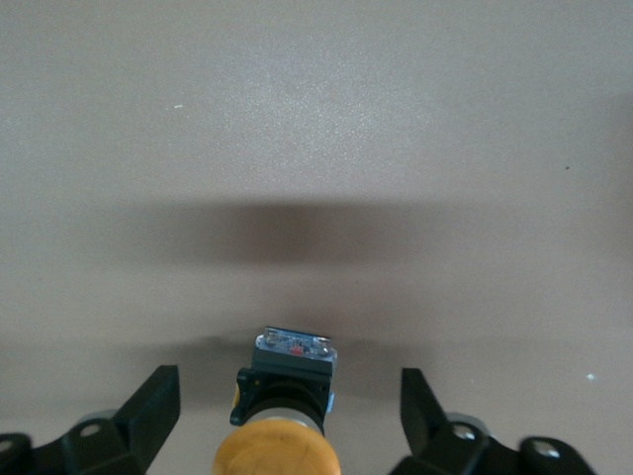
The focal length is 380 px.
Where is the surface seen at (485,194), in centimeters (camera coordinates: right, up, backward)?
(7.7, 2.1, -17.7)

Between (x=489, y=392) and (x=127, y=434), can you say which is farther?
(x=489, y=392)

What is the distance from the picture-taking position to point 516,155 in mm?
175

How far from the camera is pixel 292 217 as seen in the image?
177mm

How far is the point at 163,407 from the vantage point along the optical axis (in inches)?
5.31

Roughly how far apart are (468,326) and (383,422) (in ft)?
0.214

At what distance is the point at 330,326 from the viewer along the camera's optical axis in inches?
7.31

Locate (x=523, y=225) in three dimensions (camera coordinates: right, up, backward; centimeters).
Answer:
(9.7, 0.7, -18.0)

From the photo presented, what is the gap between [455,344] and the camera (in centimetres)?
18.8

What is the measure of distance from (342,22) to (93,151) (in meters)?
0.125

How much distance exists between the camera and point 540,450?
0.313ft

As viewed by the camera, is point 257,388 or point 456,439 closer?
point 456,439

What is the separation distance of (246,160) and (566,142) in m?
0.147

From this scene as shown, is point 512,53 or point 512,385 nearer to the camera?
point 512,53

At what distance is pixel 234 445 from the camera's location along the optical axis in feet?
0.361

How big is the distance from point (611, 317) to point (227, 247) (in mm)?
191

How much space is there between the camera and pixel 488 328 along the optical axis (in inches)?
7.37
